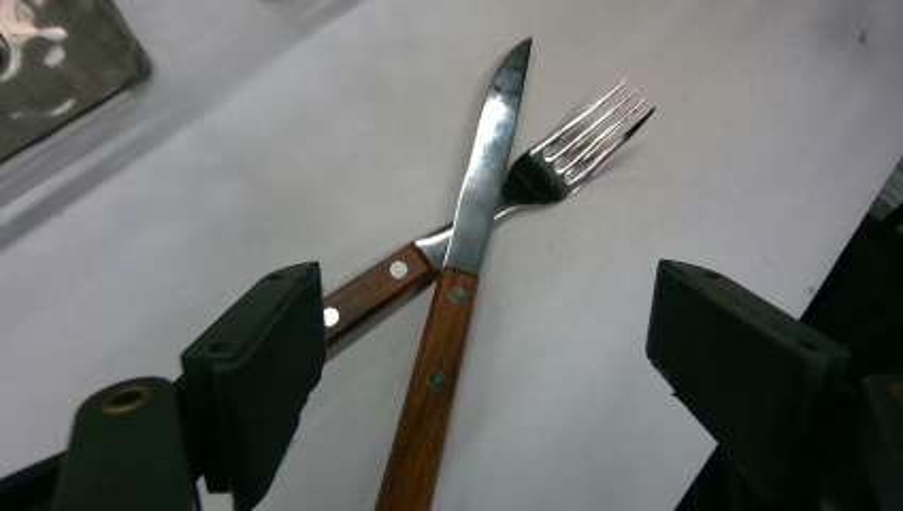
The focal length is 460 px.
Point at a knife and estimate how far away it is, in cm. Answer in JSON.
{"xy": [416, 458], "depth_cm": 13.7}
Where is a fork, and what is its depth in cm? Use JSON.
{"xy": [565, 160], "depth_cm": 18.6}
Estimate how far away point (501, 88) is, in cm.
18.6
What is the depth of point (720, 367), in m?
0.08
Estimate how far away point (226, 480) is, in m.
0.07
